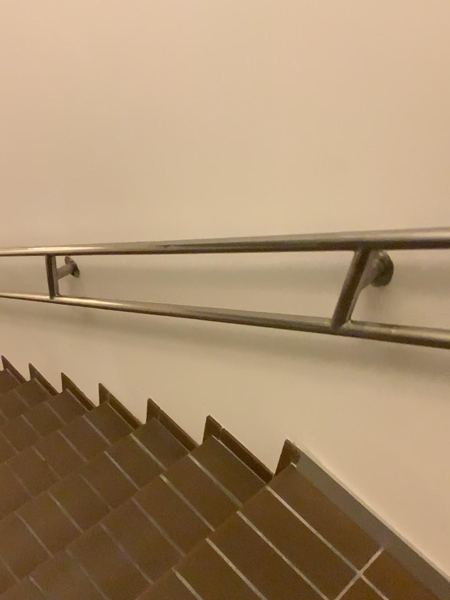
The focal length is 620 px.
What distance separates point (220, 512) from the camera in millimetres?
1650

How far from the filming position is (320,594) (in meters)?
1.37

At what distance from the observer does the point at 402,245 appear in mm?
1024

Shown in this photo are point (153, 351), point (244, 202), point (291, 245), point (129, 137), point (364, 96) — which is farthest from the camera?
point (153, 351)

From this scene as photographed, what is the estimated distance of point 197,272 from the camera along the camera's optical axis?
1.61 metres

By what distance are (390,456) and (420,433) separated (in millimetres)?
126

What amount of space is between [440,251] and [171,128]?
0.70 meters

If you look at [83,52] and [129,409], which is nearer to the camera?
[83,52]

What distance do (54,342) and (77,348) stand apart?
0.70 ft

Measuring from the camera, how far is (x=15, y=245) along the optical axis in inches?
95.7

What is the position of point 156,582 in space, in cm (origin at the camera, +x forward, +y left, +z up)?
(136, 15, -63)

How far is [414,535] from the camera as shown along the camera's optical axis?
4.55 ft

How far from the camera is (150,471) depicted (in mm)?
1884

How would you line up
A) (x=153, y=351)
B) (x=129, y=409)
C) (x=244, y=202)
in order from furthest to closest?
(x=129, y=409)
(x=153, y=351)
(x=244, y=202)

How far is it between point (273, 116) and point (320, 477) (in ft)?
2.91

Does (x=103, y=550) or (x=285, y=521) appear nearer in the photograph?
(x=285, y=521)

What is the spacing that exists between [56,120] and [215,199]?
64cm

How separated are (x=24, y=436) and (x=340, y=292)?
1654 mm

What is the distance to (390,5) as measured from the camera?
0.93 meters

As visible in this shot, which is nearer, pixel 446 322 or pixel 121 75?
pixel 446 322

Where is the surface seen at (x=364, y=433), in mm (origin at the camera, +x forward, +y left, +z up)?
(1370, -312, -298)

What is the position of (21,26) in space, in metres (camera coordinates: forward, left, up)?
(1.70, 0.55, 0.74)

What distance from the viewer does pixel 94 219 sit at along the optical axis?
6.14 ft
